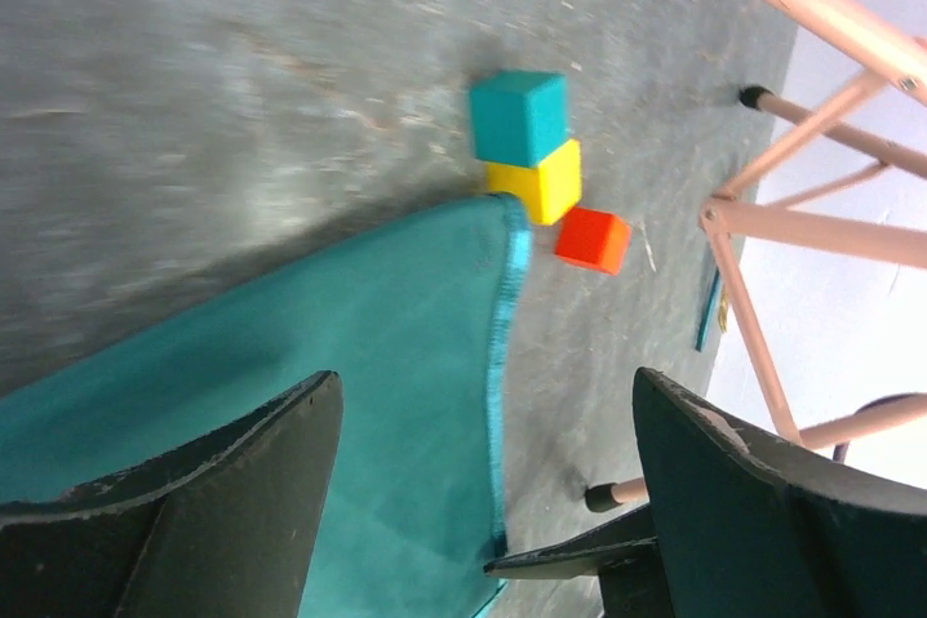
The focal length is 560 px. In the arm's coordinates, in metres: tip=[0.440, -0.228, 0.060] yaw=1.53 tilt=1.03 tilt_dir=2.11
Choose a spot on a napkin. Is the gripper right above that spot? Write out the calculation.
Napkin: pixel (362, 336)
Where the gripper would land: (362, 338)
Gap right in the image ~ 0.000 m
Gap up in the image ~ 0.001 m
Image right, in the arm's axes = (cos(yaw), sin(yaw)) = (cos(1.53), sin(1.53)) = (0.041, 0.999)
Image up, in the arm's axes = (-sin(yaw), cos(yaw)) = (-0.999, 0.041)
Move = gap right * image right + gap up * image up = 0.000 * (0.041, 0.999) + 0.001 * (-0.999, 0.041) = (-0.001, 0.000) m
New position = tip + move = (0.440, -0.228) + (-0.001, 0.000) = (0.439, -0.228) m
Distance to move = sqrt((-0.001)**2 + 0.000**2) = 0.001 m
Lined up (within 0.02 m)? 0.001 < 0.02, so yes
